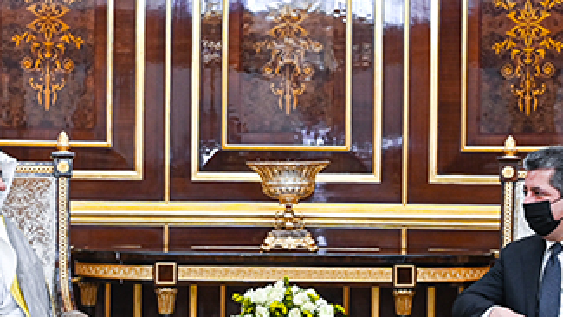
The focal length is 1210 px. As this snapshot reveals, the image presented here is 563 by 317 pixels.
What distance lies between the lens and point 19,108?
5.32m

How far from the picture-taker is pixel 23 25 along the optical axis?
534cm

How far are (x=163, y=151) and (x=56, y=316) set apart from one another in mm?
1494

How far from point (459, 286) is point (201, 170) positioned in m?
1.25

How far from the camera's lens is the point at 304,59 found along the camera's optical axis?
5.43 m

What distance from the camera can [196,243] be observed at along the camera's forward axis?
5.33m

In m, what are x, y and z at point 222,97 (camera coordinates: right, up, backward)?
(-0.26, 0.27, -5.40)

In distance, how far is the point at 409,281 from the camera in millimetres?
4720

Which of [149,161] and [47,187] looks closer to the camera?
[47,187]

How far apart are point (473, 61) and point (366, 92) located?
491 mm

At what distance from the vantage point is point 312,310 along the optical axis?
12.5 feet

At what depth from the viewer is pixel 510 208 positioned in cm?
405

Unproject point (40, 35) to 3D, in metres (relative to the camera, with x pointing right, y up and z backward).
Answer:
(-1.06, 0.54, -5.35)

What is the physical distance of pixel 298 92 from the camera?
17.8ft

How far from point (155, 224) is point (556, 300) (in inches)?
86.5

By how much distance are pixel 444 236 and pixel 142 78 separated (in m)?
1.50

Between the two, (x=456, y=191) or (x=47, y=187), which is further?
(x=456, y=191)

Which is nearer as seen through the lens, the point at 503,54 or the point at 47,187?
the point at 47,187

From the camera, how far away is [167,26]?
17.7 ft

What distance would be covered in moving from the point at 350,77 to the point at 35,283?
2.08m

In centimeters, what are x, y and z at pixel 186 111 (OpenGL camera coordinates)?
(-42, 21, -539)
